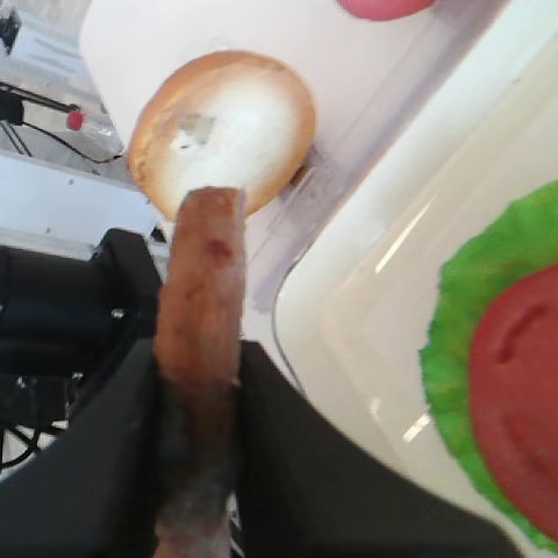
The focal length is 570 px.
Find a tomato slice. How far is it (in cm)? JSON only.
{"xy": [519, 343], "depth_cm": 18.1}
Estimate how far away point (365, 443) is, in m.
0.248
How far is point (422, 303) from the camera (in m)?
0.246
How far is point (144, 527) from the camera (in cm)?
8.5
